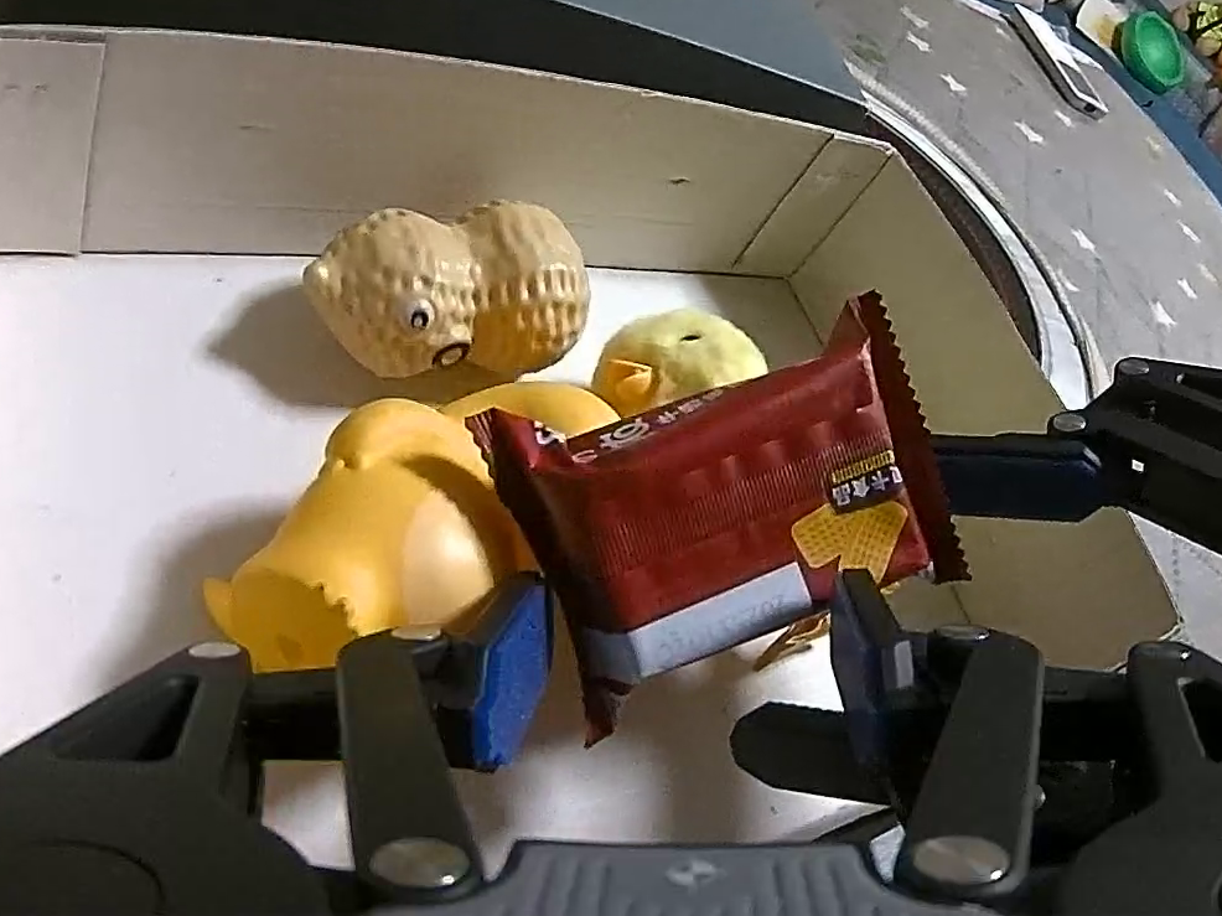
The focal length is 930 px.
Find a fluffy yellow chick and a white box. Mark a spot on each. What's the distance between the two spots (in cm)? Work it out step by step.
Fluffy yellow chick: at (662, 360), depth: about 22.1 cm
White box: at (104, 387), depth: about 19.0 cm
Gap across the image: about 13.3 cm
Depth gap = 22.1 - 19.0 = 3.1 cm
Straight-line distance = sqrt(gap across the image^2 + depth gap^2) = sqrt(13.3^2 + 3.1^2) = 13.7 cm
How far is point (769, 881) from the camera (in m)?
0.059
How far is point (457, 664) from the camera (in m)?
0.099
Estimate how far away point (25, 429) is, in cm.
17.3
